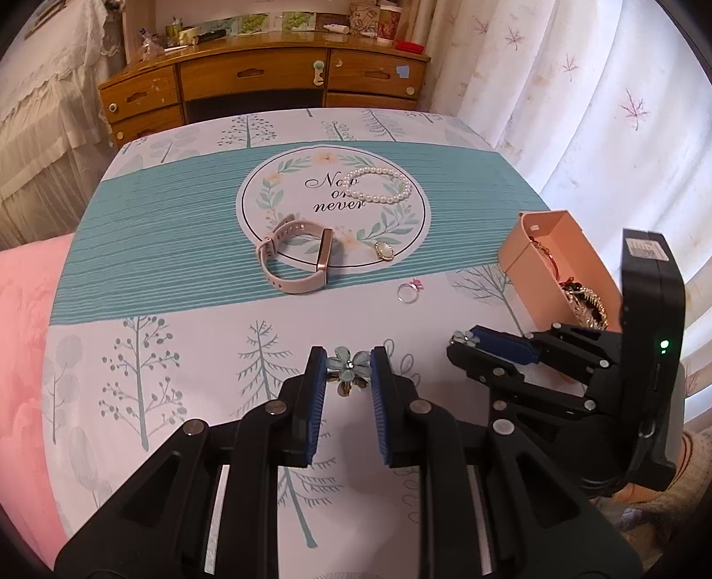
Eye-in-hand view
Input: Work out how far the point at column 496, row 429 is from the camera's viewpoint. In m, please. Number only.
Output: 0.065
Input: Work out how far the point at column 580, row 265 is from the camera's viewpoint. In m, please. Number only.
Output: 0.262
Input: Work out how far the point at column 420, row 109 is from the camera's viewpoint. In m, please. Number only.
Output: 0.835
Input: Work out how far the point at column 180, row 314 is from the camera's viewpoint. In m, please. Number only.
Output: 0.182
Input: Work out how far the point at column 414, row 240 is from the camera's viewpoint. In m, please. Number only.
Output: 0.256
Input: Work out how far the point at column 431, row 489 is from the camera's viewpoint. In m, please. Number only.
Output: 0.049
